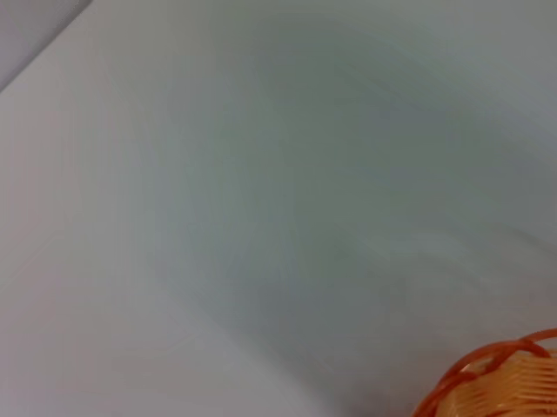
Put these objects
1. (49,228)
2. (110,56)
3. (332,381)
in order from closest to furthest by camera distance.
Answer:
(332,381) < (49,228) < (110,56)

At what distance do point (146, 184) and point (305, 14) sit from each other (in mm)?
128

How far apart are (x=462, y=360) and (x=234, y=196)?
12.6 centimetres

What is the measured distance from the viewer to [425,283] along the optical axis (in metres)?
0.240

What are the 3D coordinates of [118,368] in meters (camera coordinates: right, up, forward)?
(-0.067, -0.069, 0.234)

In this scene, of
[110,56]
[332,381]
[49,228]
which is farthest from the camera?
[110,56]

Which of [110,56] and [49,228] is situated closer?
[49,228]

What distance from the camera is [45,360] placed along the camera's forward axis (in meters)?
0.236

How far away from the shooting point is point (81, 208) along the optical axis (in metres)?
0.260

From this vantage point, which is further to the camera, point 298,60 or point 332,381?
point 298,60

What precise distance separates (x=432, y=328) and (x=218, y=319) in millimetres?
94

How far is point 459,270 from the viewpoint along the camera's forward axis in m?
0.241

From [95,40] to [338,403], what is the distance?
22.6 cm

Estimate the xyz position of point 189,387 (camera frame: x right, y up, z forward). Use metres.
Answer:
(-0.036, -0.076, 0.229)

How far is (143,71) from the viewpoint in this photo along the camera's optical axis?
28.5 centimetres

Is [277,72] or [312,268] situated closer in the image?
[312,268]

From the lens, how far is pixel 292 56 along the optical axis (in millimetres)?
284

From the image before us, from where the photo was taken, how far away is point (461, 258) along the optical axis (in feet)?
0.797

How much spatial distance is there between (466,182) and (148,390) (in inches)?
6.87

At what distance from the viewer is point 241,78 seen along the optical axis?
281 mm

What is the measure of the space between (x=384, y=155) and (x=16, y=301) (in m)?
0.187

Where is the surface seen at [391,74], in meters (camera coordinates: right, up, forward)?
(0.062, 0.072, 0.278)

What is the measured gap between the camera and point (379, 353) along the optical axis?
9.08 inches
